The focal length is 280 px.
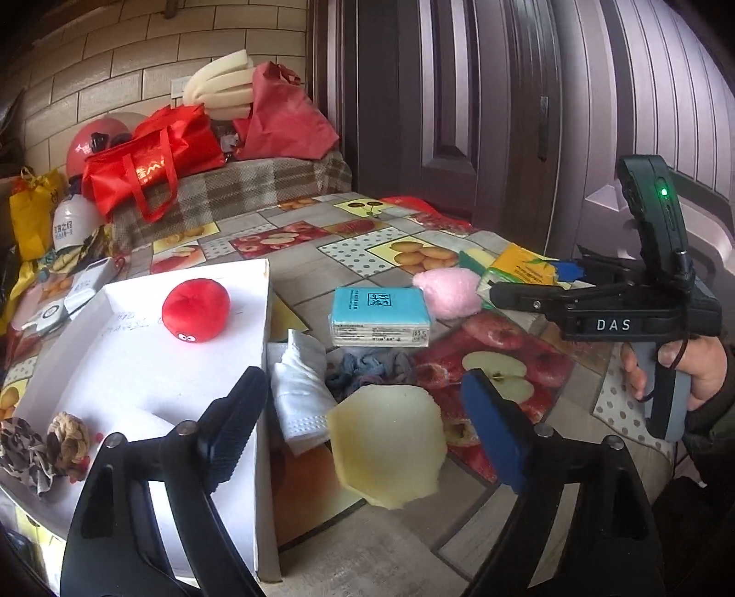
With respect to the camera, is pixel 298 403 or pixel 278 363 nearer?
pixel 298 403

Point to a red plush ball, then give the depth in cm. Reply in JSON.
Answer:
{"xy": [195, 311], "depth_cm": 21.5}

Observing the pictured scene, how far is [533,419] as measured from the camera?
168mm

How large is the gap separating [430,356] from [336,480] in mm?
129

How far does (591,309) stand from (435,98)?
0.882 metres

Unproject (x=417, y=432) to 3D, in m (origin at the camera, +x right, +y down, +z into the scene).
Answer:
(0.027, 0.067, 0.132)

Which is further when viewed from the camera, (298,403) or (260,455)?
(298,403)

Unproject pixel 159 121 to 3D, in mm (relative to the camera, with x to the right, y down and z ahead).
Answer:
(-552, -486, 494)

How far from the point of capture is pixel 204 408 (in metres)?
0.174

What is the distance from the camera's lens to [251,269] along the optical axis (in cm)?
29.7

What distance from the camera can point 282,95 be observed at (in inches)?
24.82

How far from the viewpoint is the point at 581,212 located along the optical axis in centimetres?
50.3

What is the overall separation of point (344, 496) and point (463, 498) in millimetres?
69

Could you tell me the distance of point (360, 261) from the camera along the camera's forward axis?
39.5 centimetres

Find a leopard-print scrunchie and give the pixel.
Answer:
(20, 452)

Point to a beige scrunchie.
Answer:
[69,443]

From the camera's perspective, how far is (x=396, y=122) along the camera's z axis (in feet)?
2.775

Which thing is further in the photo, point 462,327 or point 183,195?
point 183,195

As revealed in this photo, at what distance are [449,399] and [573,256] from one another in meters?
0.617

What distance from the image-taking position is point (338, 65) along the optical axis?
2.348 ft
